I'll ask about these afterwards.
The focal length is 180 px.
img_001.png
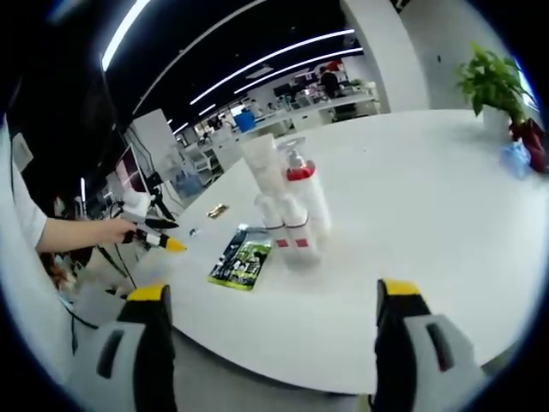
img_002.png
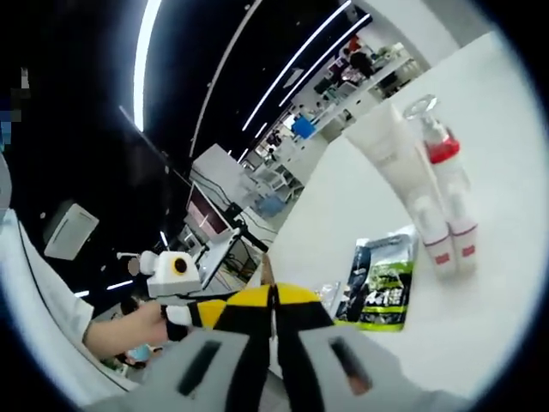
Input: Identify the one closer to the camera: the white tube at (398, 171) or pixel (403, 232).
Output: white tube at (398, 171)
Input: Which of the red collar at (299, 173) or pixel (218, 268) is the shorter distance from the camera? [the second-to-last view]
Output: red collar at (299, 173)
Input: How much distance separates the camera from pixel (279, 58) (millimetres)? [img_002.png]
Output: 3199
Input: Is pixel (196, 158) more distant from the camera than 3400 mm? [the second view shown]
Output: Yep.
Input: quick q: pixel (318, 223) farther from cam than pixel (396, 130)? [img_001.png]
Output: Nope.
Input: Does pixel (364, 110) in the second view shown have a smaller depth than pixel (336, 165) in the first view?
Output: Nope.
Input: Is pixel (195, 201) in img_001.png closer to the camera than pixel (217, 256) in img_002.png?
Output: Nope.
